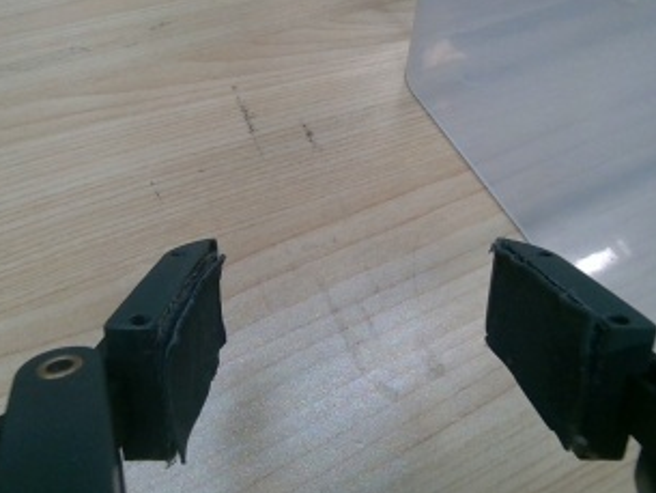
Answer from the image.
### I need to know if the table at (67, 149) is closer than 100 mm to the camera. (Y/N)
N

### is the camera less than 510 mm away from the point at (515, 74)
(Y/N)
Y

### Find the distance between the point at (497, 440) and the camera. Report lengths in millimeters.
approx. 133 mm

